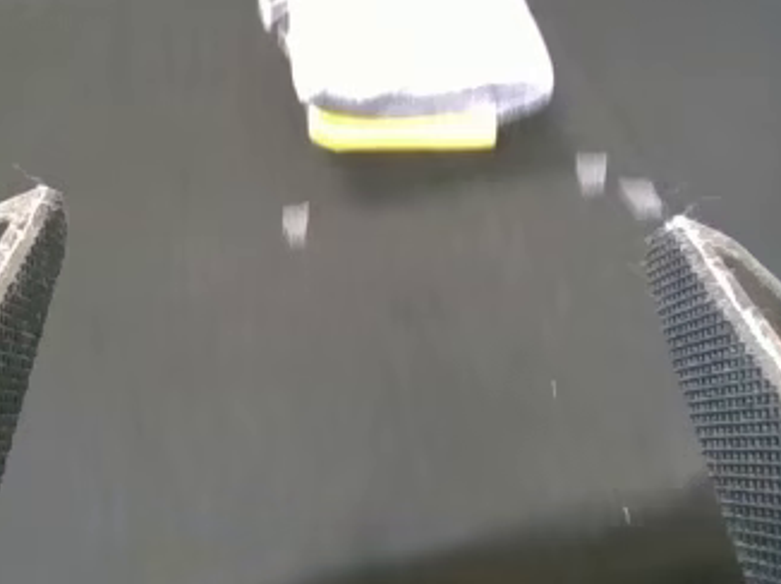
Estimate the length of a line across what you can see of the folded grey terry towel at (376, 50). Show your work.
Physical span: about 18.1 cm
Opposite edges: (291, 69), (532, 17)
Span in the image = sqrt((532 - 291)^2 + (69 - 17)^2) = 247 px
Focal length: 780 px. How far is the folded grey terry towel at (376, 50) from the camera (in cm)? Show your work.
Depth = focal length * physical span / span in the image = 780 * 18.1 / 247 = 57.2 cm
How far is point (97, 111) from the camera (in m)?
0.64
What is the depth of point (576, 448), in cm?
42.7
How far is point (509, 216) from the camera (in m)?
0.53
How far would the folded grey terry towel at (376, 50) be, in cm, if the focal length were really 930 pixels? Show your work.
Depth = focal length * physical span / span in the image = 930 * 18.1 / 247 = 68.1 cm
